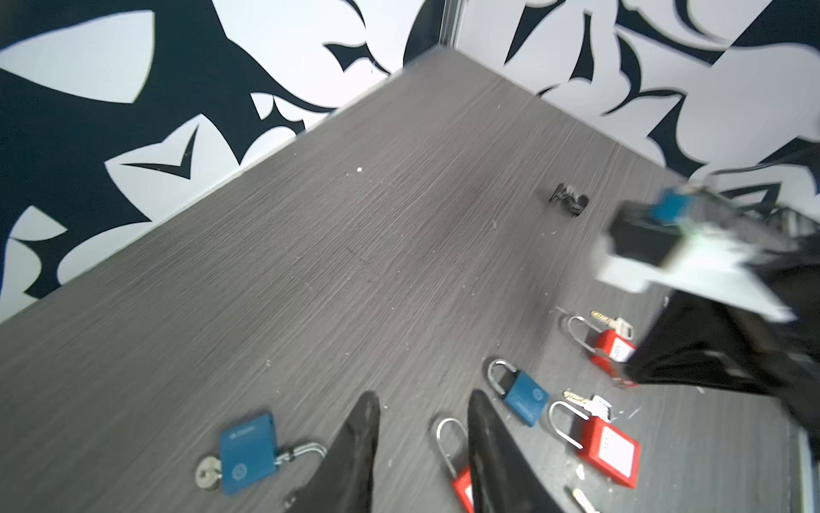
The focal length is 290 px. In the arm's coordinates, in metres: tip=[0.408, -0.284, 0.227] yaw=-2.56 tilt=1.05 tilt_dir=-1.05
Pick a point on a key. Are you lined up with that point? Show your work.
Key: at (622, 328)
Where the gripper would land, going straight down: (394, 434)
Gap right in the picture ≈ 0.279 m
Gap up in the picture ≈ 0.104 m
Picture right, in the arm's axes = (cos(yaw), sin(yaw)) = (cos(-2.56), sin(-2.56)) = (-0.836, -0.549)
Picture up, in the arm's axes = (-sin(yaw), cos(yaw)) = (0.549, -0.836)
Move = gap right × picture right + gap up × picture up = 0.279 × (-0.836, -0.549) + 0.104 × (0.549, -0.836) = (-0.176, -0.240) m
Goal = tip + move = (0.408, -0.284) + (-0.176, -0.240) = (0.232, -0.524) m
Distance to move = √((-0.176)² + (-0.240)²) = 0.298 m
Lined up (within 0.02 m)? 0.298 ≥ 0.02, so no
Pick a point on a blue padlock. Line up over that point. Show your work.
Blue padlock: at (525, 398)
Where the gripper would land, going straight down: (394, 434)
Gap right in the picture ≈ 0.131 m
Gap up in the picture ≈ 0.028 m
Picture right, in the arm's axes = (cos(yaw), sin(yaw)) = (cos(-2.56), sin(-2.56)) = (-0.836, -0.549)
Picture up, in the arm's axes = (-sin(yaw), cos(yaw)) = (0.549, -0.836)
Move = gap right × picture right + gap up × picture up = 0.131 × (-0.836, -0.549) + 0.028 × (0.549, -0.836) = (-0.094, -0.095) m
Goal = tip + move = (0.408, -0.284) + (-0.094, -0.095) = (0.314, -0.379) m
Distance to move = √((-0.094)² + (-0.095)²) = 0.134 m
Already lined up (within 0.02 m)? 0.134 ≥ 0.02, so no
